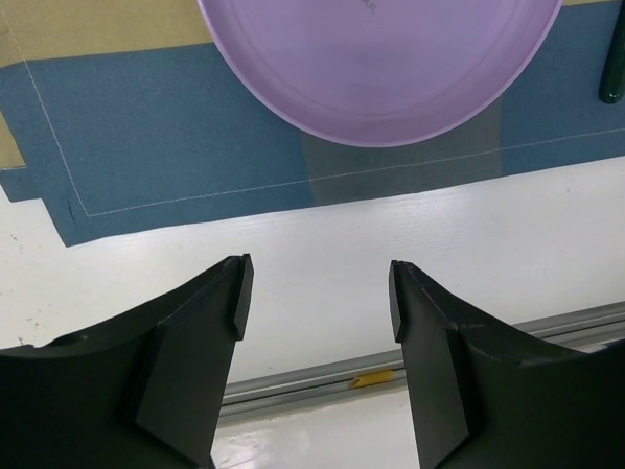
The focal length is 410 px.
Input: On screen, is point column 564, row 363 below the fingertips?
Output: yes
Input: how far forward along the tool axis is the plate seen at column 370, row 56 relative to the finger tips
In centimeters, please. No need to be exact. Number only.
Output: 15
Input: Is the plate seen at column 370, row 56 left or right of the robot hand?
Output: right
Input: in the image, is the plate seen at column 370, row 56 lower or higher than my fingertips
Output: higher
